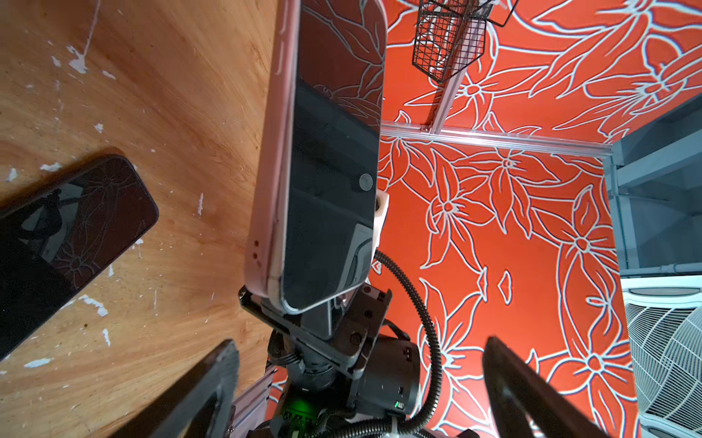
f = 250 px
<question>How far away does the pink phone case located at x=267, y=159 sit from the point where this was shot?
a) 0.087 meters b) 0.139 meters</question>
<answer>a</answer>
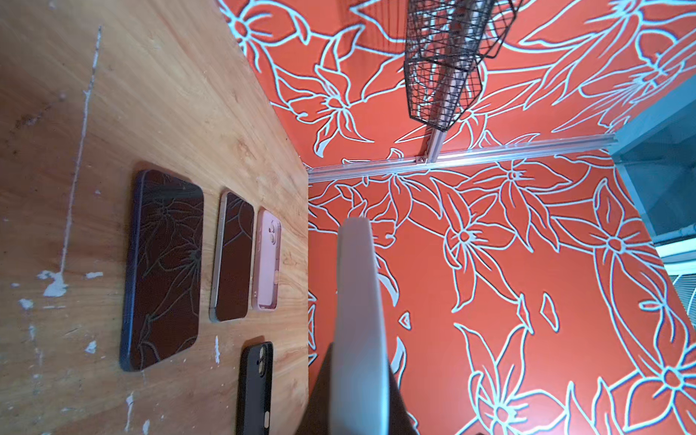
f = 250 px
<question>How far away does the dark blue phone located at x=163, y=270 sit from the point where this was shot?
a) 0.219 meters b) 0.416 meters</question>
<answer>a</answer>
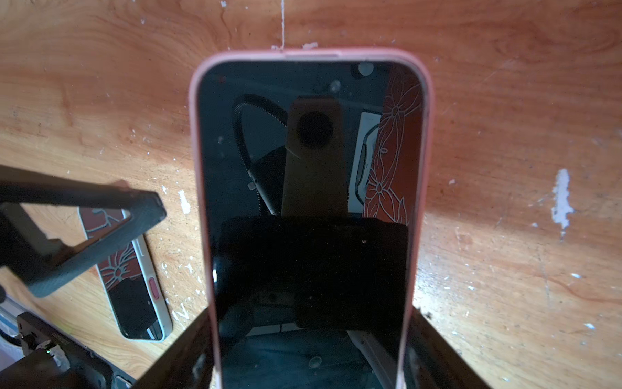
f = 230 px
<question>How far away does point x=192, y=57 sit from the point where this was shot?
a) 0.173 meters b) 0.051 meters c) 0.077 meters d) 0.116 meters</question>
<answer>a</answer>
